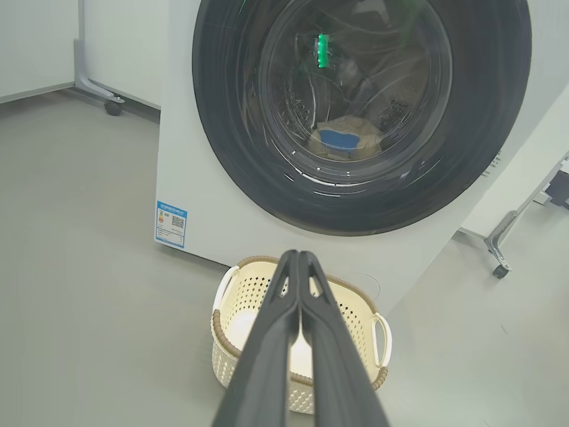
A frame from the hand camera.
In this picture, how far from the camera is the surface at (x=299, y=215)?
approximately 20in

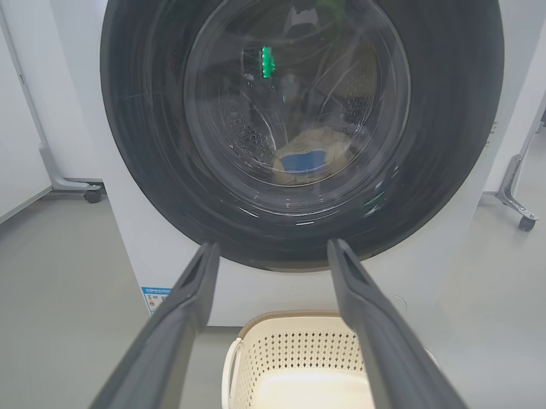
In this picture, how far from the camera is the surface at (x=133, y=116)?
approximately 14in

